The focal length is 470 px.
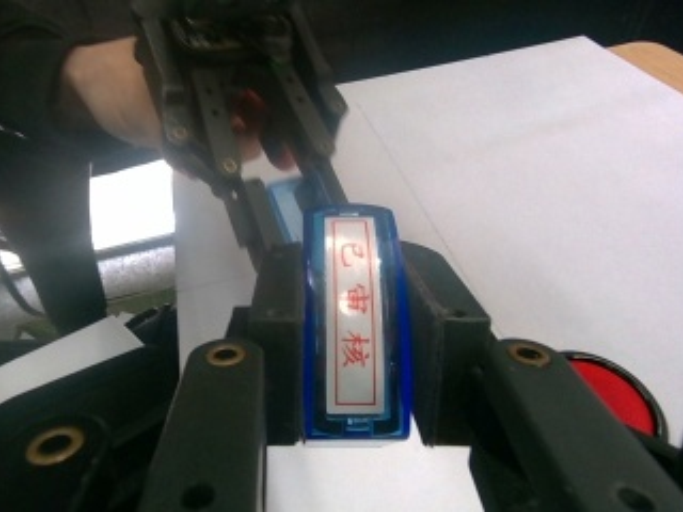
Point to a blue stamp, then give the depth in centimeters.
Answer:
(357, 321), 8.8 centimeters

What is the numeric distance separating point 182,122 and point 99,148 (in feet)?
0.386

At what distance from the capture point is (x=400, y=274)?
0.092 m

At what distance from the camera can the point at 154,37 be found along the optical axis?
0.178 metres

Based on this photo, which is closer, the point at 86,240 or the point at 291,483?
the point at 291,483

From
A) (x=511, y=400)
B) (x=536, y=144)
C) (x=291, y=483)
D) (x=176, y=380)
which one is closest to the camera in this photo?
(x=511, y=400)

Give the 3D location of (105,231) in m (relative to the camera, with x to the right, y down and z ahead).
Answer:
(-0.760, -0.079, 1.437)

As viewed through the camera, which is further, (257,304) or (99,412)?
(99,412)

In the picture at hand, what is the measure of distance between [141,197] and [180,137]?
4.950 ft

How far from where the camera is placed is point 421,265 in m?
0.094

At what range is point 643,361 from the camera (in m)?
0.282

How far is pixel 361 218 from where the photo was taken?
98mm

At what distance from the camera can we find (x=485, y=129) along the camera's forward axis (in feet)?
1.474

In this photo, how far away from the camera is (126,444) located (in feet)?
0.203

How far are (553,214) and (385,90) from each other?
23.4 centimetres

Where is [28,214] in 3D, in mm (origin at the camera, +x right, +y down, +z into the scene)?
(-279, -37, 393)

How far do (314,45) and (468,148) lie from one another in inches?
10.24

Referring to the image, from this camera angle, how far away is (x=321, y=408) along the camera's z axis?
0.084 meters
